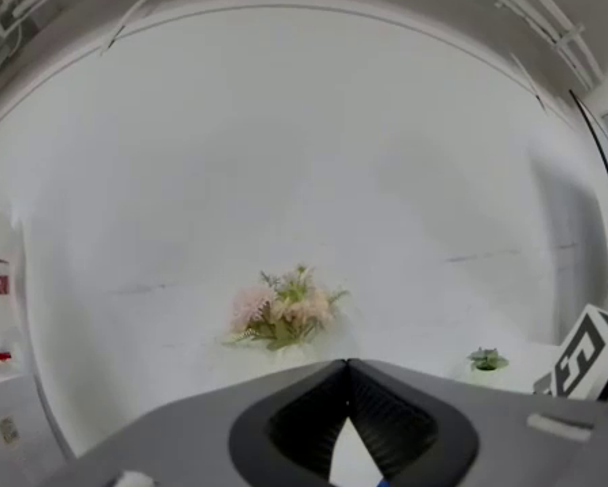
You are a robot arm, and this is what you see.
depth from camera for the point at x=190, y=128
46.5 cm
Distance between the point at x=391, y=388 and the point at x=291, y=259 please
35.1 cm
Estimate the camera's range to the point at x=197, y=247.
40.6 cm
Which lies at the greater depth: the point at x=291, y=259 or the point at x=391, y=388?
the point at x=291, y=259
Can you tell how far the point at x=186, y=208 is from the camera?
42.2 cm
What is the depth separation between the point at x=258, y=372 and the point at x=223, y=205, the farther of the two?
6.7 cm
